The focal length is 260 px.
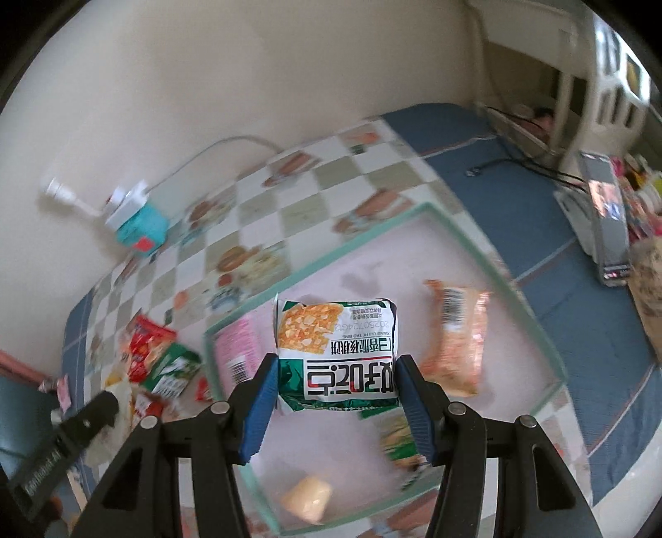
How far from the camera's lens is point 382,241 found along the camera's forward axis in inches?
10.62

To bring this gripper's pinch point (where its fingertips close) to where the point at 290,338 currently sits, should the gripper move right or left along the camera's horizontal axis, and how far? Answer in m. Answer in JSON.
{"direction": "left", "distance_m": 0.023}

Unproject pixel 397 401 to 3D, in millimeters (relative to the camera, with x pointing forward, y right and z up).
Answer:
(106, 29, -50)

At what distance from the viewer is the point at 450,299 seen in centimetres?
19.2

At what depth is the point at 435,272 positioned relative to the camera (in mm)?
245

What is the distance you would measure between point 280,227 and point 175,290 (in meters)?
0.197

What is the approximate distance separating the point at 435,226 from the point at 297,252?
0.544 ft

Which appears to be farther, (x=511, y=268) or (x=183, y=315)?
(x=183, y=315)

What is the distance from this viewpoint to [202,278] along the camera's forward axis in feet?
1.101

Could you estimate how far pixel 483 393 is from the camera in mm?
184

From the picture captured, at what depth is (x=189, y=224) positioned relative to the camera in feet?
1.354

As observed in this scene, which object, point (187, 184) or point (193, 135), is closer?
point (193, 135)

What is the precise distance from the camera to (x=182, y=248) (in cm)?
38.6

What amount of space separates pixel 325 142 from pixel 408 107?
0.646ft

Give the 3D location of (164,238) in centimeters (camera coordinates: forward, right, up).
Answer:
(41.8, -34.2, 10.6)

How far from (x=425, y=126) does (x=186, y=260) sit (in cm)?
47.1

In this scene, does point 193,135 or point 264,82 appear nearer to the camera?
point 264,82

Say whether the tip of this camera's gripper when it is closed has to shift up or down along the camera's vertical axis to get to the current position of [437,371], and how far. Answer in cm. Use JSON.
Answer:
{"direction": "down", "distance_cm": 2.5}

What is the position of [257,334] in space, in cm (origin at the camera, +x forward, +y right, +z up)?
(26.2, -8.4, -4.6)

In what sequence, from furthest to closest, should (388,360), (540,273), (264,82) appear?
(264,82)
(540,273)
(388,360)

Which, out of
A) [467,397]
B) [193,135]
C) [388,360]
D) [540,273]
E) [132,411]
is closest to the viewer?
[388,360]

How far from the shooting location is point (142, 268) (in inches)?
16.06

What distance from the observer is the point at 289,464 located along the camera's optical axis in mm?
200

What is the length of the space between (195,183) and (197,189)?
0.65 inches

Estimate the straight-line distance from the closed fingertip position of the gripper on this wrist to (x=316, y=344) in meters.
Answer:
0.018

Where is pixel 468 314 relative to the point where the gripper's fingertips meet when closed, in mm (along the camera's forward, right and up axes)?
(55, 105, 18)

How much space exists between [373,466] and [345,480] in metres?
0.030
